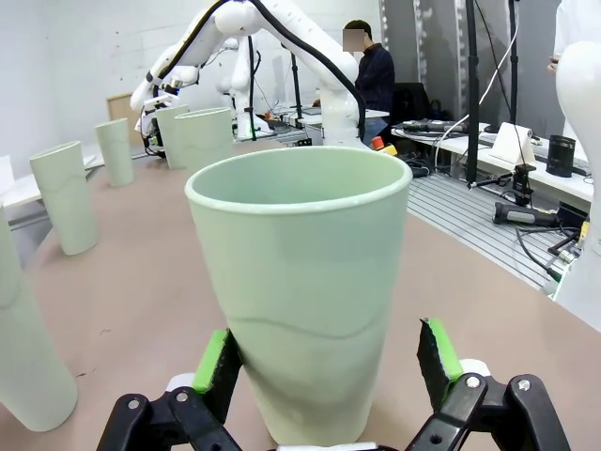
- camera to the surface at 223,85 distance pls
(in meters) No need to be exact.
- 2.53 m
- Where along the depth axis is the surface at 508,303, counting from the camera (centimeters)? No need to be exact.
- 28 cm
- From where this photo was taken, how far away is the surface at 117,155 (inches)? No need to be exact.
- 29 in
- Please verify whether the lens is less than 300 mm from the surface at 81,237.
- no
